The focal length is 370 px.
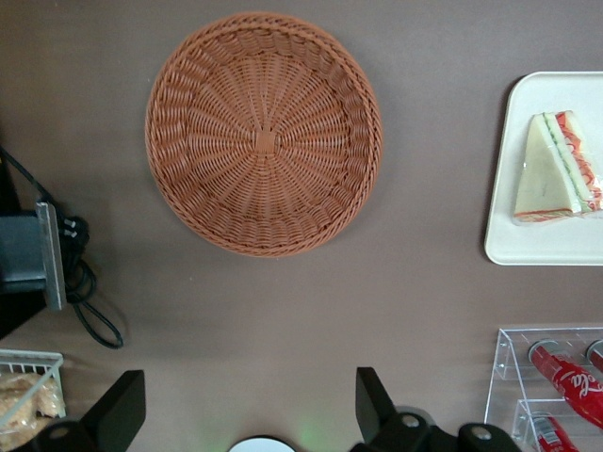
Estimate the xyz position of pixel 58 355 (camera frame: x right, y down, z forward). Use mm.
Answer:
(-416, 212, 616)

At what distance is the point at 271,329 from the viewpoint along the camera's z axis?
59.3 cm

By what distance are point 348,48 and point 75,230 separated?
1.482ft

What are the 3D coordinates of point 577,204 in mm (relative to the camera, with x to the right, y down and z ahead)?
(312, -30, 416)

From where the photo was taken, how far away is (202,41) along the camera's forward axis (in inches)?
16.23

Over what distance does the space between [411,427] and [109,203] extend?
0.542 m

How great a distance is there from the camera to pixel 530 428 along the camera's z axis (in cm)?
60.3

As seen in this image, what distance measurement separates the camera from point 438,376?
0.614 meters

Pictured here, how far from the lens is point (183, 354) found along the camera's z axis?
0.613 metres

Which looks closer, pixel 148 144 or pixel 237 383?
pixel 148 144

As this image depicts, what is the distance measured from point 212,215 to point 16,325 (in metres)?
0.314

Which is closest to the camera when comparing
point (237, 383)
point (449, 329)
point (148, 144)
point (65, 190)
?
point (148, 144)

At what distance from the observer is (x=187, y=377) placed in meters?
0.627

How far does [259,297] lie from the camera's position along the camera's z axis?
575 millimetres

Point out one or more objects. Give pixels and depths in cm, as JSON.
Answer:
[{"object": "tray", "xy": [505, 236], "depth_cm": 53.3}, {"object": "basket", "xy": [263, 132], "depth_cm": 48.4}]

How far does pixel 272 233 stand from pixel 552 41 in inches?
17.04

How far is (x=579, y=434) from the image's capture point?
2.109 ft

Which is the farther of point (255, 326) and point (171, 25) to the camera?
point (255, 326)
